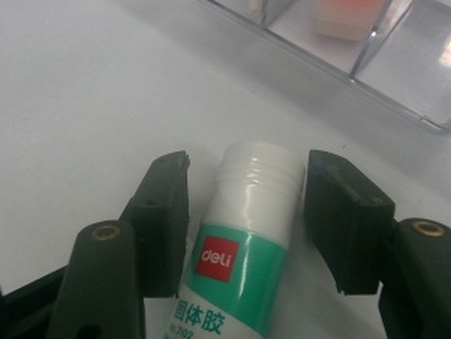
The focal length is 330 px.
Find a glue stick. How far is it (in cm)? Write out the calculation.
Pixel: (244, 242)
Edges: (193, 246), (282, 268)
Span in the image = √((282 - 193)² + (268 - 246)²) = 92 px
True span ≈ 2.4 cm
Distance = focal length · true span / span in the image = 330 · 2.4 / 92 = 8.6 cm
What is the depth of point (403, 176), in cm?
11.3
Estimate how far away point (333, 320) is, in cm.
9.7
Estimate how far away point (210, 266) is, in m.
0.08
